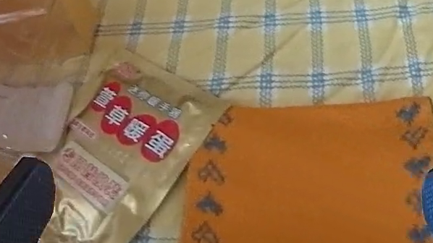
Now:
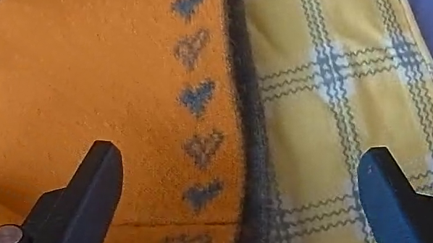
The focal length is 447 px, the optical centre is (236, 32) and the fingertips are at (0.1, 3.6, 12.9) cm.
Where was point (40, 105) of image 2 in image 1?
[282, 225]
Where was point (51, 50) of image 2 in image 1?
[294, 183]
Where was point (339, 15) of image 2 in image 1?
out of view
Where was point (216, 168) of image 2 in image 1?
out of view
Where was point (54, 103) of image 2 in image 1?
[295, 226]
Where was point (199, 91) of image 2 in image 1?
[423, 230]
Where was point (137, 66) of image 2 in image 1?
[372, 206]
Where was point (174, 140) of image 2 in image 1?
out of view
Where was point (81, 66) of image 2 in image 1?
[325, 201]
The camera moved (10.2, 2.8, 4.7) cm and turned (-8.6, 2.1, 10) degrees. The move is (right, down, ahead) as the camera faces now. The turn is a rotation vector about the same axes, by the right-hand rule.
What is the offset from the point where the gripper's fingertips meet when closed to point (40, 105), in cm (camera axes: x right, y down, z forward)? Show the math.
Match in image 1: (282, 225)
Lens distortion: too large to triangulate
Depth by eye ~ 15.5 cm
Right of the camera ~ -7.4 cm
Down from the camera ~ 2.8 cm
From the fingertips = (right, down, depth) - fingertips = (-7.4, 2.8, 15.5) - (0.1, 3.6, 12.9) = (-7.5, -0.8, 2.6) cm
Would the fingertips close on that exact spot? no
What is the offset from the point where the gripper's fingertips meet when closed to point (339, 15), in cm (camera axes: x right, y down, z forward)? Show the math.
Match in image 1: out of view, so can't triangulate
Depth by eye ~ 16.0 cm
Right of the camera = (x - centre x) * depth / focal length = (339 - 236) * 16.0 / 447 = 3.7 cm
Down from the camera = (y - centre y) * depth / focal length = (15 - 32) * 16.0 / 447 = -0.6 cm
From the fingertips = (right, down, depth) - fingertips = (3.7, -0.6, 16.0) - (0.1, 3.6, 12.9) = (3.6, -4.2, 3.1) cm
Would the fingertips close on that exact spot? no
